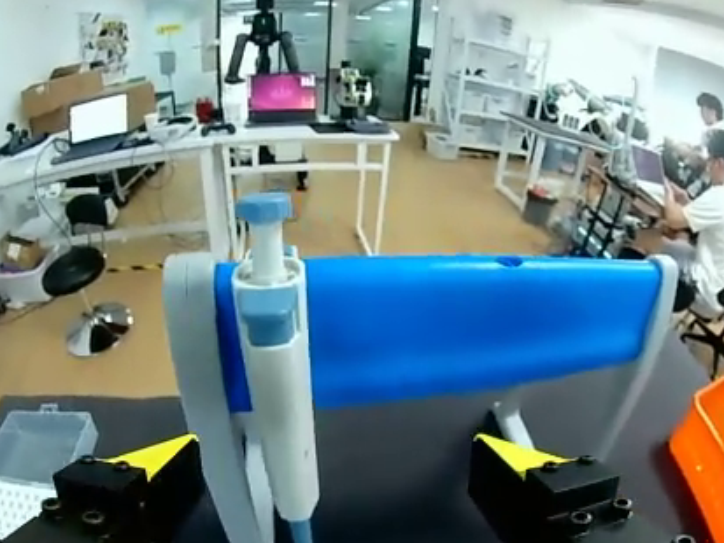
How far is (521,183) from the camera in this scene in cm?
364.2

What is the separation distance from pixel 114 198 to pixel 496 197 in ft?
10.61

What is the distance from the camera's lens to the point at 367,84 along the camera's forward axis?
1.56 m

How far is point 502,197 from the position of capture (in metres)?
3.21

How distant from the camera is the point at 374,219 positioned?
253.4 centimetres

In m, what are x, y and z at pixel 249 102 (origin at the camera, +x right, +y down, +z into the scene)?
(-0.568, -0.902, 1.753)

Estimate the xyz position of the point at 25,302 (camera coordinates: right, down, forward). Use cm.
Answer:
(-191.8, 12.2, 148.0)

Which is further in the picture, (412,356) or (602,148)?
(602,148)

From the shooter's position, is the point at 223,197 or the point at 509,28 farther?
the point at 509,28

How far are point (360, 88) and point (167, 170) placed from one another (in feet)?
8.42

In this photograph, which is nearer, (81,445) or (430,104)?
(81,445)

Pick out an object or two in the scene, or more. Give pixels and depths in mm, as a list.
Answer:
- pipette (277, 375): 118 mm
- blue stand (456, 323): 162 mm

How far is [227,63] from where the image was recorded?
15.258 feet

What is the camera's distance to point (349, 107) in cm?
177.1

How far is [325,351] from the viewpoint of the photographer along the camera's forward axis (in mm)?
156

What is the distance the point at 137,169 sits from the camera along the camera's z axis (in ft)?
9.17

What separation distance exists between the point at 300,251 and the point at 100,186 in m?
1.77

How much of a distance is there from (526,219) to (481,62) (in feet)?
8.01
